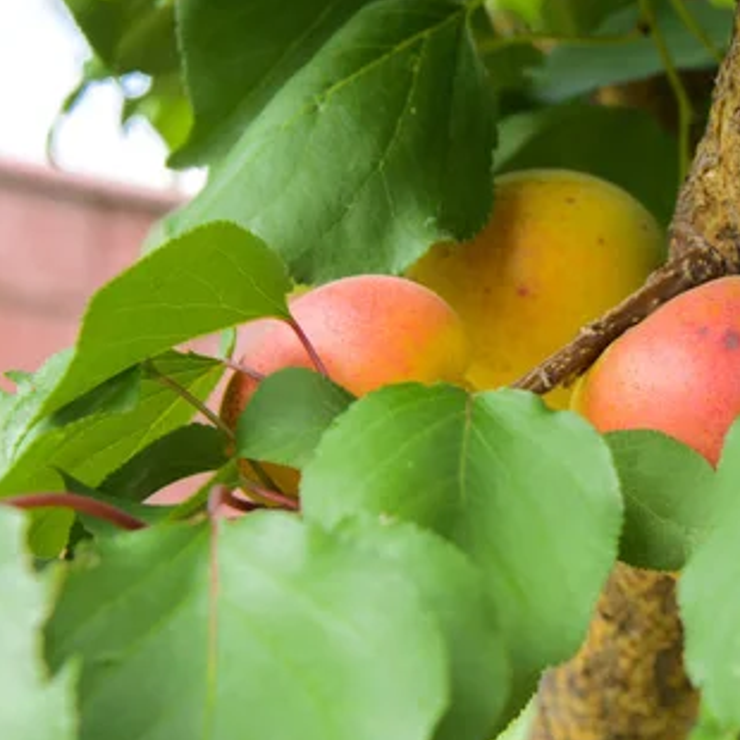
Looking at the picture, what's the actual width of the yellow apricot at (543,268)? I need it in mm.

Approx. 42 millimeters.

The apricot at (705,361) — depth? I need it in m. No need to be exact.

Approx. 0.37 meters.

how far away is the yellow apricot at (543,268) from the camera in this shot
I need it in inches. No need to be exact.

Approx. 18 inches.

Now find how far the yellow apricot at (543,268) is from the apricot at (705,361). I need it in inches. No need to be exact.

Approx. 3 inches.

